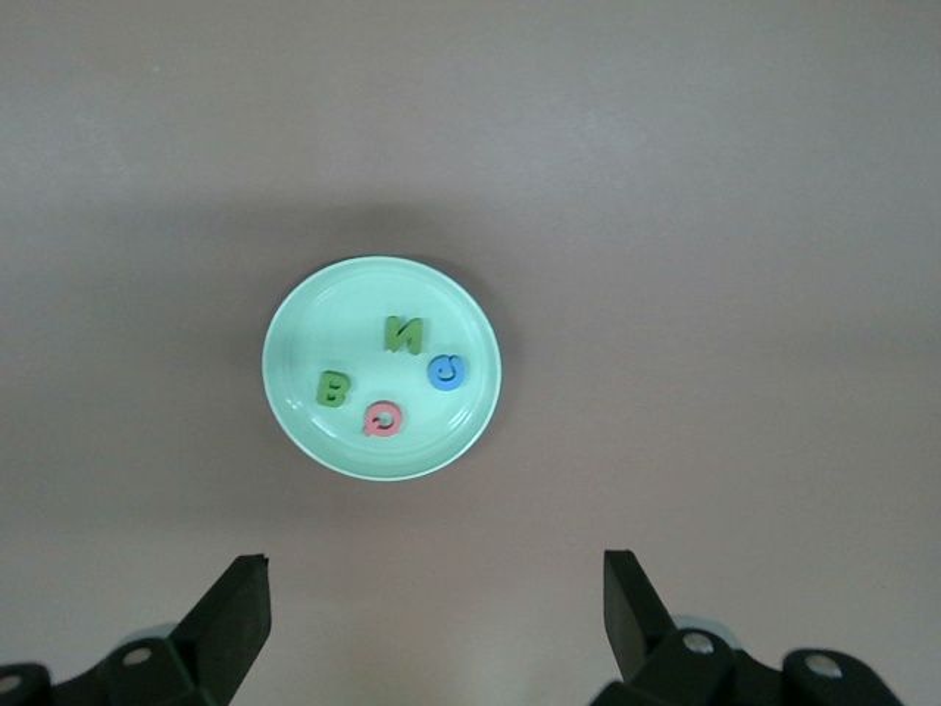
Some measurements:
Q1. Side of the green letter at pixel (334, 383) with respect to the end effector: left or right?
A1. Going by the photo, left.

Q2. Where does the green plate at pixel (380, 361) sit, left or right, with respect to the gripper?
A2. My answer: left.

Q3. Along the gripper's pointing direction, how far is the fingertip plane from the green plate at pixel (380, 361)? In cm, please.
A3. About 33.7 cm along the axis.

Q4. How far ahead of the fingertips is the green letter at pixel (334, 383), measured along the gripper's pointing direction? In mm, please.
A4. The green letter at pixel (334, 383) is 338 mm ahead.

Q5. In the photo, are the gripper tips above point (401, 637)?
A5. Yes.

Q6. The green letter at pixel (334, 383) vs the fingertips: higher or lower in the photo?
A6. The green letter at pixel (334, 383) is higher in the photo.

